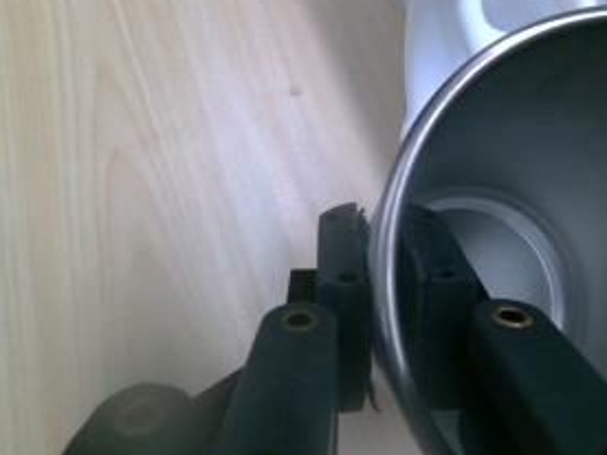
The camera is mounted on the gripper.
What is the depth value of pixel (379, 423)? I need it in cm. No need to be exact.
17 cm
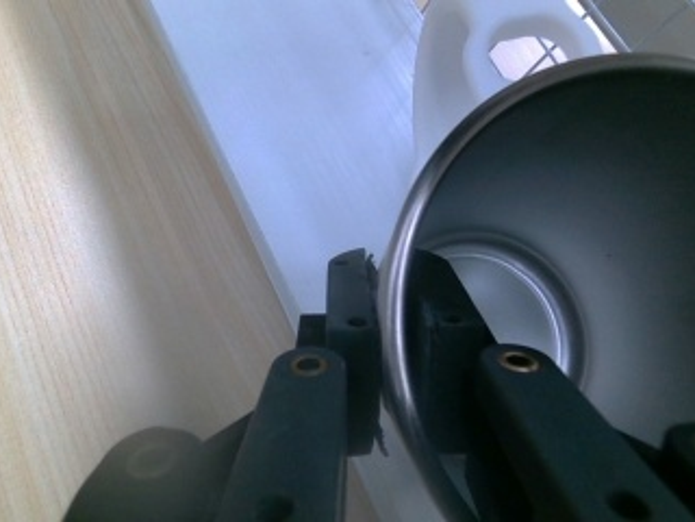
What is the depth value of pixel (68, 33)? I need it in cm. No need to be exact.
19 cm
